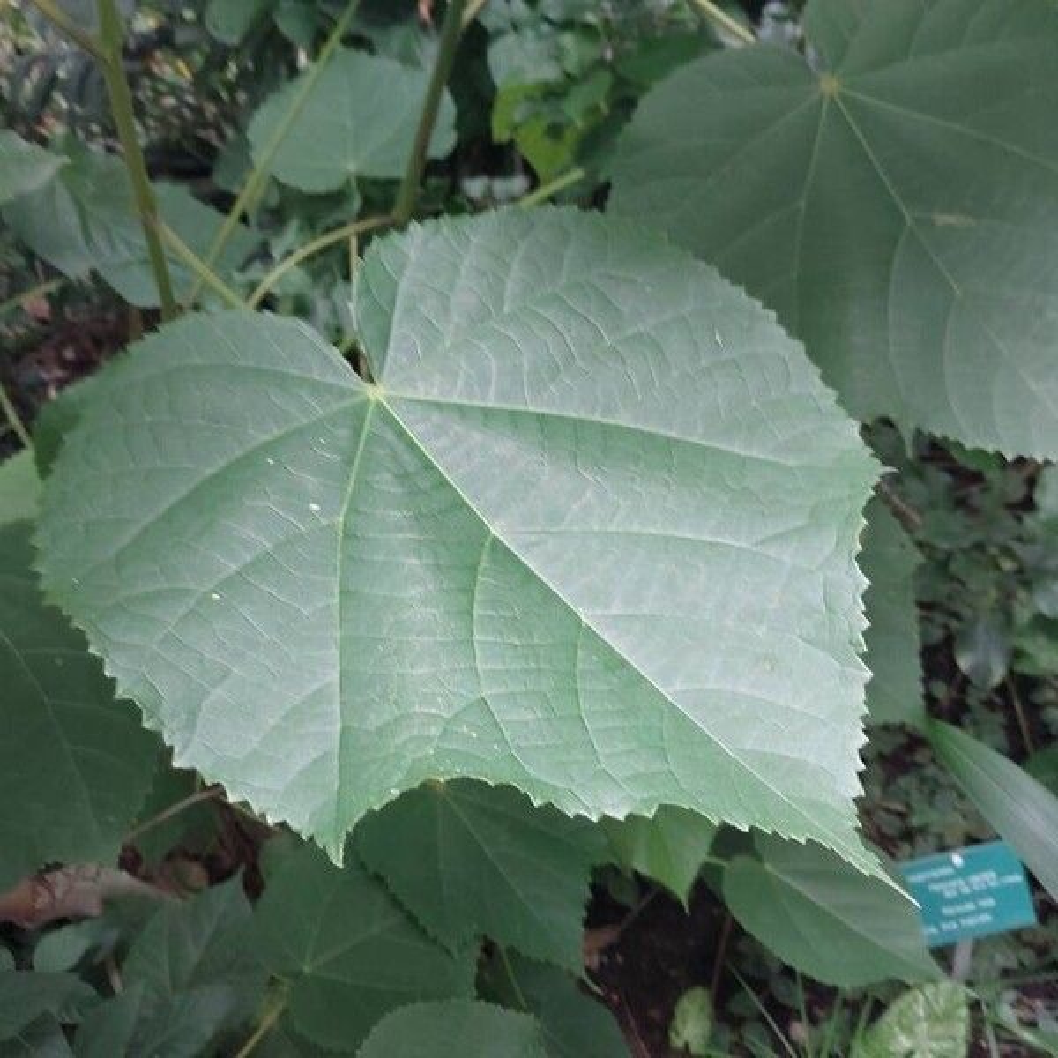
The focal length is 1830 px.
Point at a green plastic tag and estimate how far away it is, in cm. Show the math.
Location: (970, 893)
Edges: (910, 893), (1028, 893)
Size in pixels = 1028 - 910 = 118 px
Physical size ~ 9.5 cm
Distance from the camera = focal length * physical size / size in pixels = 1830 * 9.5 / 118 = 147.3 cm
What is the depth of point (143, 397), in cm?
88.7
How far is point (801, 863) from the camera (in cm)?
143.1
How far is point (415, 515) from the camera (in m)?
0.879
